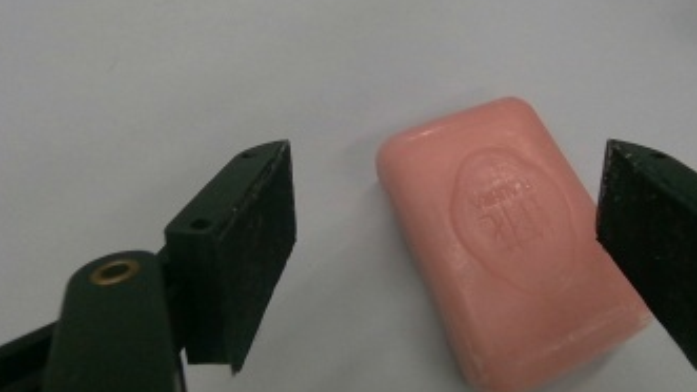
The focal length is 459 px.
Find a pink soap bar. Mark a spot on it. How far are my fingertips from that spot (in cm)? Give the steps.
Where the fingertips would meet: pixel (437, 174), depth ≈ 11.4 cm
Pink soap bar: pixel (510, 247), depth ≈ 12.0 cm
Ahead = object depth - fingertip depth = 12.0 - 11.4 = 0.6 cm
Right of the fingertips ≈ 2.0 cm
Down from the fingertips ≈ 2.0 cm
Total distance = sqrt(ahead^2 + right^2 + down^2) = sqrt(0.6^2 + 2.0^2 + 2.0^2) = 2.9 cm
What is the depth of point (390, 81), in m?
0.179
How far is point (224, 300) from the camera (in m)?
0.067
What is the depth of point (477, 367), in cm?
11.0
